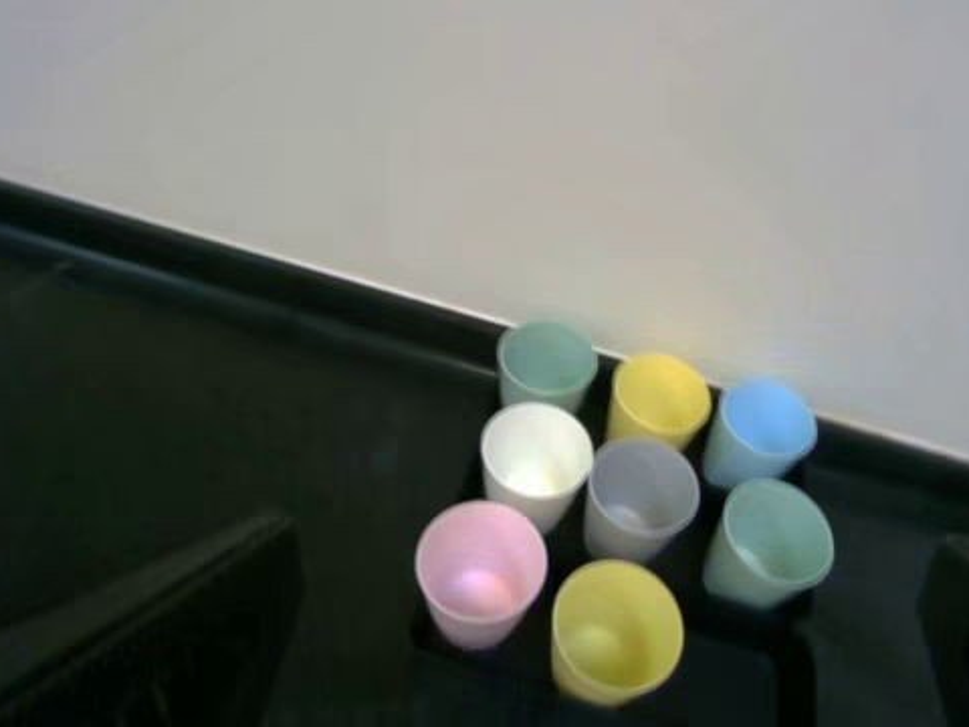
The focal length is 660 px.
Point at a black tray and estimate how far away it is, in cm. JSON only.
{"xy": [741, 683], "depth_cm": 44.5}
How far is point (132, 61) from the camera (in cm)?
46.4
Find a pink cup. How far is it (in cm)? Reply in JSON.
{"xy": [481, 548], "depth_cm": 41.3}
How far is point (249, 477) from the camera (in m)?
0.488
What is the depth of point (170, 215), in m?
0.560
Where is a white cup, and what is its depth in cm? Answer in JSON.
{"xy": [535, 443], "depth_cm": 46.0}
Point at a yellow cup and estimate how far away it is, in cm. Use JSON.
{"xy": [616, 616], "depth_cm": 41.2}
